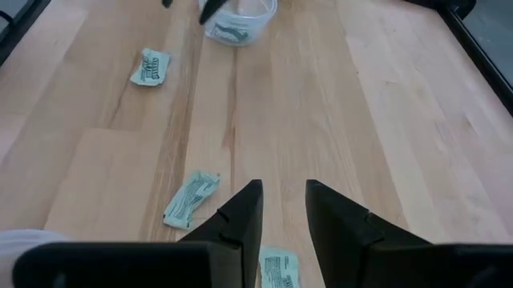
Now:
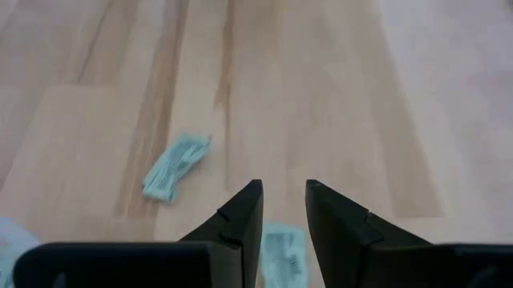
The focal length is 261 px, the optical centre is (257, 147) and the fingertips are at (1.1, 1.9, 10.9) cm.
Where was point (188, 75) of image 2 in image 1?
[199, 119]
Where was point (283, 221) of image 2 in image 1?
[279, 246]
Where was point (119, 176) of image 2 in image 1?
[143, 207]
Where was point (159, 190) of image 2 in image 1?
[178, 220]
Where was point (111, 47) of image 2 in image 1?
[137, 97]
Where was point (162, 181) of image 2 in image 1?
[180, 212]
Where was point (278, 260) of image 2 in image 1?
[275, 280]
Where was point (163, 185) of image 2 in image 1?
[180, 215]
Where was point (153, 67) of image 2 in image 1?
[171, 114]
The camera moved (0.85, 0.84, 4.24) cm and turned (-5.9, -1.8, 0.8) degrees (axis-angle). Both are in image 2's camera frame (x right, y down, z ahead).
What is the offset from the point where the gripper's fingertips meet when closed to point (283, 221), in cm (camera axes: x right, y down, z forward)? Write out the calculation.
In image 1: (279, 246)
Lens distortion: small
Corrected for the turn = (279, 246) rotated by (5.9, 1.8, -0.8) degrees = (288, 216)
Parallax in x = 288 - 283 = 5 px, too small to triangulate
Estimated depth ~ 18.9 cm
Right of the camera = (x - centre x) * depth / focal length = (283 - 257) * 18.9 / 261 = 1.9 cm
Down from the camera = (y - centre y) * depth / focal length = (221 - 147) * 18.9 / 261 = 5.4 cm
From the fingertips = (right, down, depth) - fingertips = (1.9, 5.4, 18.9) - (1.1, 1.9, 10.9) = (0.8, 3.5, 8.0) cm
Would the fingertips close on that exact spot? no
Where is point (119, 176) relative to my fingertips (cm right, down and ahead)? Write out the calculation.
In image 1: (143, 207)
Lens distortion: small
Corrected for the turn = (143, 207) rotated by (5.9, 1.8, -0.8) degrees = (155, 180)
Parallax in x = 155 - 119 = 36 px
Pixels from centre = 155 - 257 = -102 px
Depth = (focal length * move right - pixels from centre * move ahead) / parallax = (261 * 0.85 - (-102) * 4.24) / 36 = (221.85 - (-432.48)) / 36 = 654.33 / 36 = 18.2 cm
Right of the camera ~ -9.8 cm
Down from the camera ~ 2.1 cm
From the fingertips = (right, down, depth) - fingertips = (-9.8, 2.1, 18.2) - (1.1, 1.9, 10.9) = (-10.9, 0.2, 7.3) cm
Would the fingertips close on that exact spot? no
